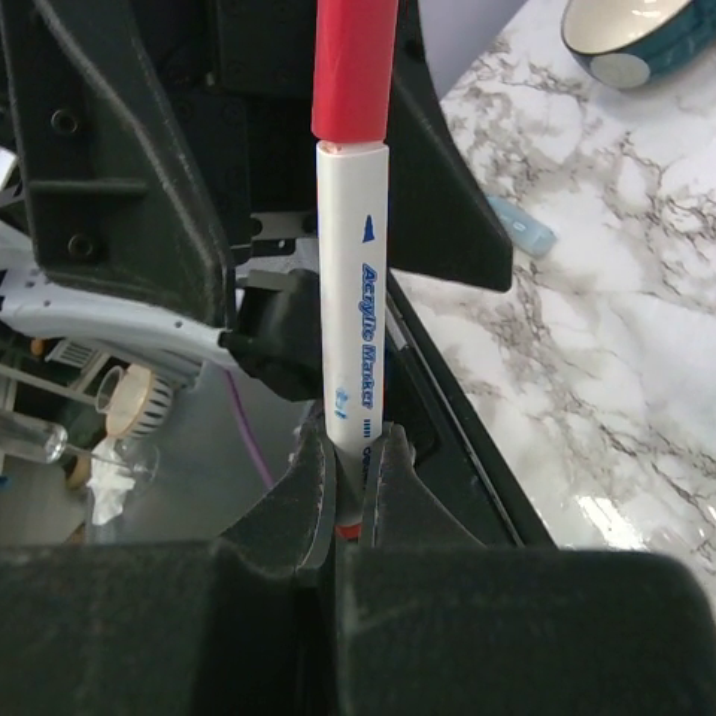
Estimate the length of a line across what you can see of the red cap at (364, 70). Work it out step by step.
Real size: about 1.2 cm
Opposite edges: (316, 68), (392, 72)
Size in pixels = sqrt((392 - 316)^2 + (72 - 68)^2) = 76 px
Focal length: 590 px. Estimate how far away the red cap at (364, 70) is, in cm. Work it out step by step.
Distance = focal length * real size / size in pixels = 590 * 1.2 / 76 = 9.3 cm
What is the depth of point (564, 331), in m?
0.413
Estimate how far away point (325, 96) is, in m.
0.093
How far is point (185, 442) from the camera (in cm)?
73.8
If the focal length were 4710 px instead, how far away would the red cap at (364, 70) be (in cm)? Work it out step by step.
Distance = focal length * real size / size in pixels = 4710 * 1.2 / 76 = 74.4 cm
